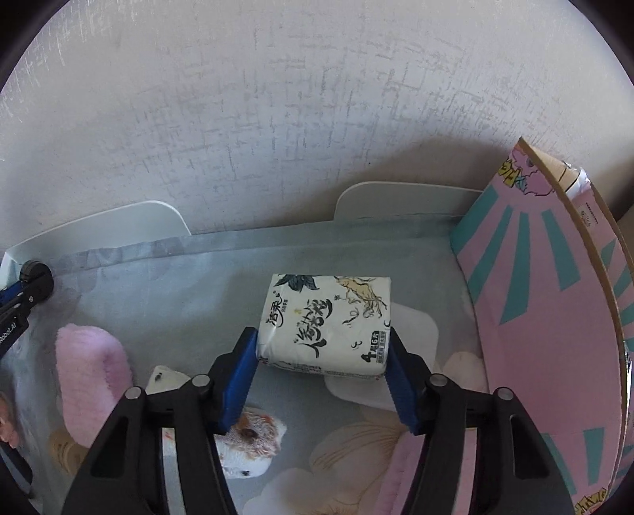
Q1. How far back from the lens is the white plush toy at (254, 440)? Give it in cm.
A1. 8 centimeters.

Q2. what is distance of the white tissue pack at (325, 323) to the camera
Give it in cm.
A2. 10 centimeters.

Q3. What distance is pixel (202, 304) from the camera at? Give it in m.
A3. 0.13 meters.

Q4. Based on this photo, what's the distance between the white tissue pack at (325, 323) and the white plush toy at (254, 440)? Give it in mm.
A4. 61 millimeters.

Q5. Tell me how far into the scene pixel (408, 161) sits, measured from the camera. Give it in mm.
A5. 125 millimeters.

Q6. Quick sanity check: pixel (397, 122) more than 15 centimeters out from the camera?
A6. No.

